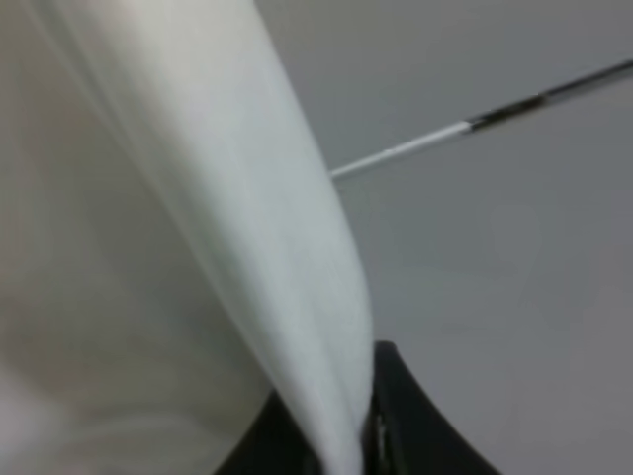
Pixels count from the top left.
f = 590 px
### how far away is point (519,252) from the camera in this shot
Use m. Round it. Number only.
0.38

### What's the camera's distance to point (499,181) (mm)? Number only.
371

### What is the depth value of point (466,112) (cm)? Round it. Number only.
37

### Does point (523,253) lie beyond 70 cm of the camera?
no

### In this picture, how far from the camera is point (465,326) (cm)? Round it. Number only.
41

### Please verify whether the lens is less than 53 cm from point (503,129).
yes

